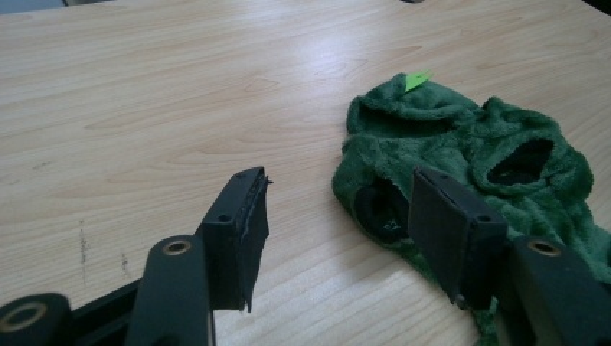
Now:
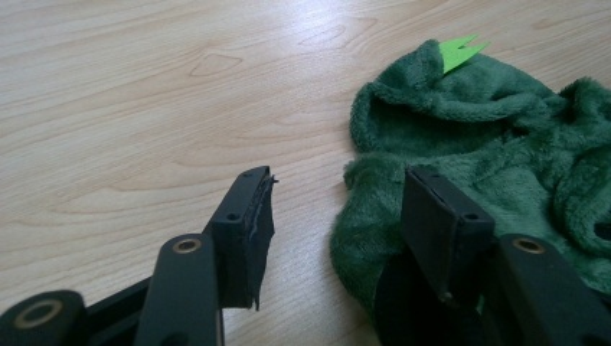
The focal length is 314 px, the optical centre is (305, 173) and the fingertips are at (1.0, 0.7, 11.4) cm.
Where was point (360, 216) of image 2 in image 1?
[350, 166]
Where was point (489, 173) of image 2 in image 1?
[431, 150]
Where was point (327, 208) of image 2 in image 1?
[331, 168]
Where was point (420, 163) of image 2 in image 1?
[387, 141]
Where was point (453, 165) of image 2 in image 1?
[408, 143]
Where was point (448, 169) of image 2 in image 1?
[405, 145]
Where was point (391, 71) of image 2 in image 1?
[374, 90]
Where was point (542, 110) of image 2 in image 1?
[469, 116]
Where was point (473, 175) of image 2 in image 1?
[421, 150]
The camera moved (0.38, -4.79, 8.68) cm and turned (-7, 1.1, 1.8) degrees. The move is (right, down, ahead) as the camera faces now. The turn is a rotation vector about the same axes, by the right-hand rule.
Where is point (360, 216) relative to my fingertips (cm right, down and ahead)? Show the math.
Same point in image 1: (350, 166)
Lens distortion: small
Without the rotation = (350, 166) rotated by (7, -1.1, -1.8) degrees = (343, 126)
Shift in y = 126 − 216 = -90 px
Pixels from centre = 126 − 173 = -47 px
Depth = (focal length × move down − pixels from centre × move ahead) / shift = (314 × (-4.79) − (-47) × 8.68) / (-90) = (-1504.06 − (-407.96)) / (-90) = -1096.1 / (-90) = 12.2 cm
Right of the camera = (x − centre x) × depth / focal length = (360 − 305) × 12.2 / 314 = 2.1 cm
Down from the camera = (y − centre y) × depth / focal length = (216 − 173) × 12.2 / 314 = 1.7 cm
Offset = (right, down, depth) − fingertips = (2.1, 1.7, 12.2) − (1.0, 0.7, 11.4) = (1.1, 1.0, 0.8) cm
If I closed now, would that point be between the fingertips? maybe
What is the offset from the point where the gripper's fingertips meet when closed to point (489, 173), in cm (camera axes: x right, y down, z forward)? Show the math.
Same point in image 1: (431, 150)
Lens distortion: small
Without the rotation = (431, 150) rotated by (7, -1.1, -1.8) degrees = (425, 107)
Shift in y = 107 − 173 = -66 px
Pixels from centre = 107 − 173 = -66 px
Depth = (focal length × move down − pixels from centre × move ahead) / shift = (314 × (-4.79) − (-66) × 8.68) / (-66) = (-1504.06 − (-572.88)) / (-66) = -931.18 / (-66) = 14.1 cm
Right of the camera = (x − centre x) × depth / focal length = (489 − 305) × 14.1 / 314 = 8.3 cm
Down from the camera = (y − centre y) × depth / focal length = (173 − 173) × 14.1 / 314 = 0.0 cm
Offset = (right, down, depth) − fingertips = (8.3, 0.0, 14.1) − (1.0, 0.7, 11.4) = (7.3, -0.7, 2.7) cm
If I closed now, would that point be between the fingertips? no
